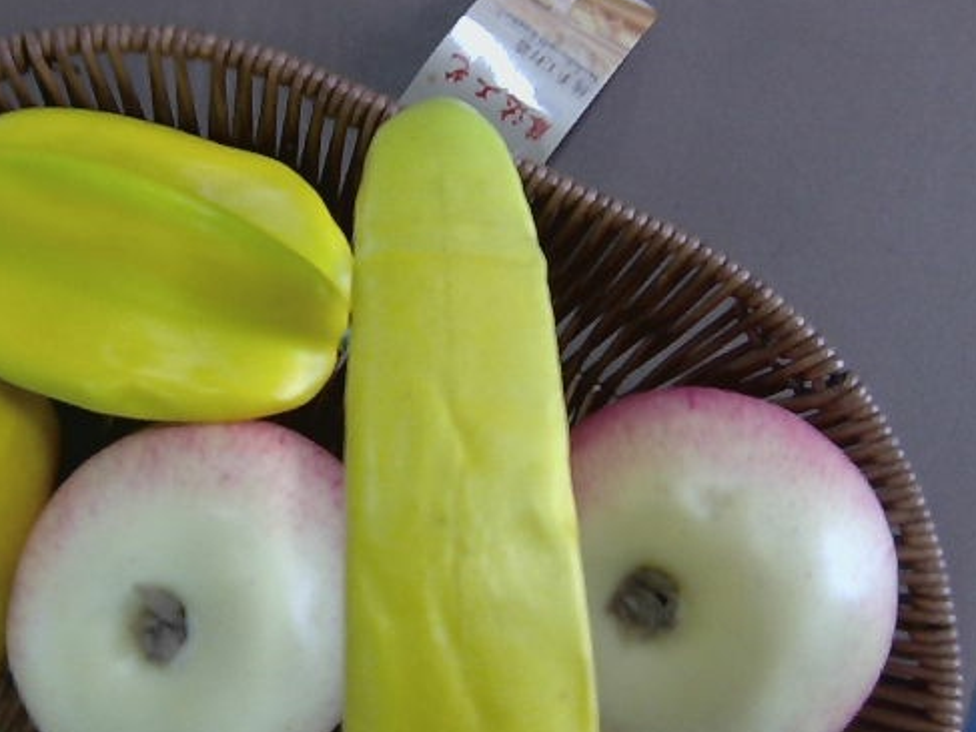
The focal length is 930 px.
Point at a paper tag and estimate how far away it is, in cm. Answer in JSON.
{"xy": [528, 41], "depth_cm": 25.7}
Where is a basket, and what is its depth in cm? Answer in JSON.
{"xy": [738, 341], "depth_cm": 22.6}
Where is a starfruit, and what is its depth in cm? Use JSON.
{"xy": [117, 289], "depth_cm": 19.0}
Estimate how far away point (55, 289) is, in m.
0.190
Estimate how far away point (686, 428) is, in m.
0.189
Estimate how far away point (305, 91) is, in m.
0.218
